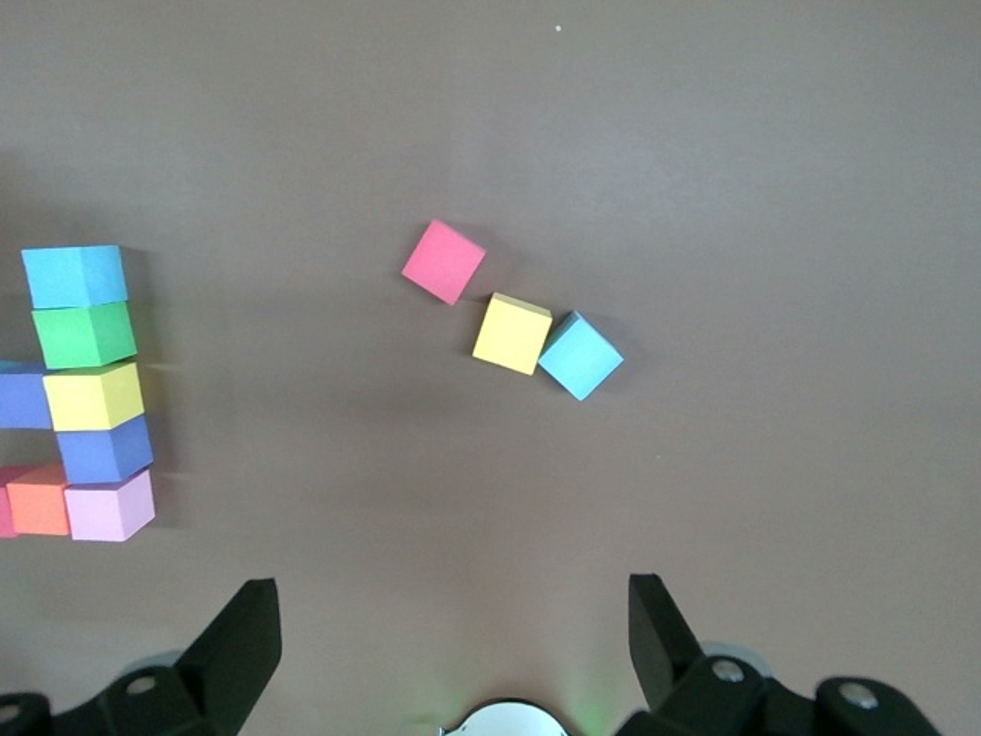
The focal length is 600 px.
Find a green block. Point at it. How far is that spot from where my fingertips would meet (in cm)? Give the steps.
Where the fingertips would meet: pixel (455, 586), depth: about 16.4 cm
Green block: pixel (80, 336), depth: about 59.9 cm
Forward = object depth - fingertip depth = 59.9 - 16.4 = 43.5 cm
Right of the fingertips: about -41.1 cm
Down from the fingertips: about -9.4 cm
Total distance = sqrt(forward^2 + right^2 + down^2) = sqrt(43.5^2 + (-41.1)^2 + (-9.4)^2) = 60.6 cm
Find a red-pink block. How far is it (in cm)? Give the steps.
Location: (445, 261)
Edges: (427, 289), (460, 235)
Size in the image = sqrt((460 - 427)^2 + (289 - 235)^2) = 63 px
Actual size: about 6.0 cm
Depth = focal length * actual size / size in the image = 600 * 6.0 / 63 = 57.1 cm
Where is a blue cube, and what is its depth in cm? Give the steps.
Location: (580, 359)
Edges: (553, 332), (602, 381)
Size in the image = sqrt((602 - 553)^2 + (381 - 332)^2) = 69 px
Actual size: about 6.8 cm
Depth = focal length * actual size / size in the image = 600 * 6.8 / 69 = 59.1 cm
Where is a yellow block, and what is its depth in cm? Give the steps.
Location: (515, 325)
Edges: (502, 366), (524, 302)
Size in the image = sqrt((524 - 502)^2 + (366 - 302)^2) = 68 px
Actual size: about 6.6 cm
Depth = focal length * actual size / size in the image = 600 * 6.6 / 68 = 58.2 cm
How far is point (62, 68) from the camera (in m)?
0.596
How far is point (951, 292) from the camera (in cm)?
59.7
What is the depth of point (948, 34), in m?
0.544
